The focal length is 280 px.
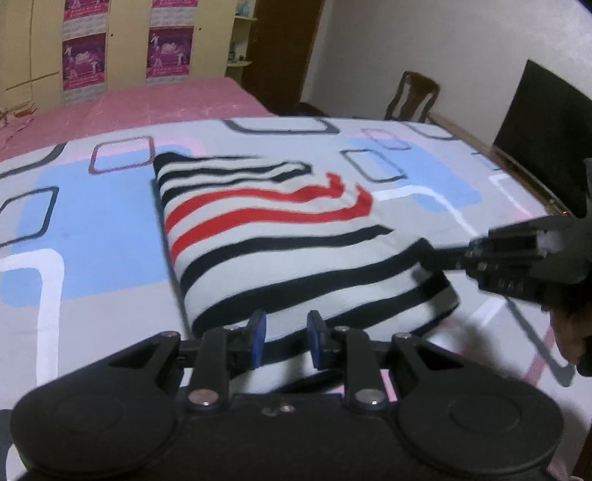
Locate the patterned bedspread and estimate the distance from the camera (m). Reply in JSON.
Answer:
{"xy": [85, 226], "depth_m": 0.243}

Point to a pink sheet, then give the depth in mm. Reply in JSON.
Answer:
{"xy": [123, 108], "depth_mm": 1130}

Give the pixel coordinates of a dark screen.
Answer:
(549, 120)

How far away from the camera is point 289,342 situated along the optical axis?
0.530 ft

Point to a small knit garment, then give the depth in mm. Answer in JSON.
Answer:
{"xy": [279, 241], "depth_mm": 215}

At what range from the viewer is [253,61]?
2625 mm

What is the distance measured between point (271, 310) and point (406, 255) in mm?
136

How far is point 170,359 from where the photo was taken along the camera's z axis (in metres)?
0.080

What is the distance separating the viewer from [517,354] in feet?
0.755

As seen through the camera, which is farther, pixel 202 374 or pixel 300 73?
pixel 300 73

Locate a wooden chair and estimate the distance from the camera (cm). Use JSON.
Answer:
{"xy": [412, 93], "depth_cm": 205.3}

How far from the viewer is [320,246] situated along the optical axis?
22.5cm

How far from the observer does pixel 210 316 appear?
6.56 inches

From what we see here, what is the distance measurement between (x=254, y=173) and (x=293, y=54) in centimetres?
326.6

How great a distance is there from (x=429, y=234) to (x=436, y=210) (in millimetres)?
85

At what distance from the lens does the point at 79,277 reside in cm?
19.8

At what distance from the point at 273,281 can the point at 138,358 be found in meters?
0.115

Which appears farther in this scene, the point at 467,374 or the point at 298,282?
the point at 298,282

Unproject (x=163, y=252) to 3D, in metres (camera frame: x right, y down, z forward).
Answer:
(-0.124, 0.011, 0.245)

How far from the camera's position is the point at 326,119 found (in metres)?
0.645

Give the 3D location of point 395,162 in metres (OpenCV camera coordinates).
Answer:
(0.200, -0.157, 0.532)
